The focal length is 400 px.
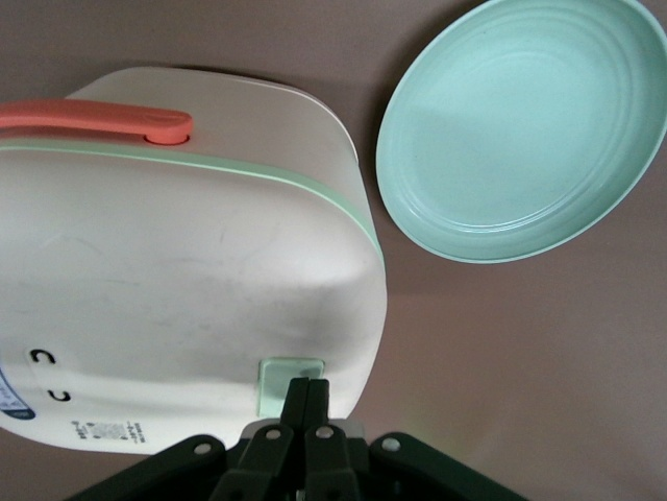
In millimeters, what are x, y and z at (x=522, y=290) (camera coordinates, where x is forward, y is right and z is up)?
(393, 181, -39)

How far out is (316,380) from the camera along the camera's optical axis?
0.478 ft

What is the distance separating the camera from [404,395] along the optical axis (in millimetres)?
493

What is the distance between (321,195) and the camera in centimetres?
14.6

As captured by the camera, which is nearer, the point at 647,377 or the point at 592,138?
the point at 592,138

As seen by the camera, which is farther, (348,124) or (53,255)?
(348,124)

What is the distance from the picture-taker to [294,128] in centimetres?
19.4

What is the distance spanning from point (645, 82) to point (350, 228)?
25.5 cm

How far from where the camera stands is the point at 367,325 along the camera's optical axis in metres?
0.15

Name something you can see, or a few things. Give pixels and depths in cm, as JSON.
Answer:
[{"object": "pale green square button", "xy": [291, 373], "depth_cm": 15.8}]

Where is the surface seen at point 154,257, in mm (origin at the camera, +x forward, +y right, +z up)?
(128, -59, -2)

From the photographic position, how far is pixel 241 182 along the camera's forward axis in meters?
0.14

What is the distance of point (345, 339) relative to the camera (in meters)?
0.15

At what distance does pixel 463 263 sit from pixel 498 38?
0.19 m

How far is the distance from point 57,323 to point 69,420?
6.4cm

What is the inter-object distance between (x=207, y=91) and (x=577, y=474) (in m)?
0.76

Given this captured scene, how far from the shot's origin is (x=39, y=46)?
0.826 feet

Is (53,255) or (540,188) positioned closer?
(53,255)
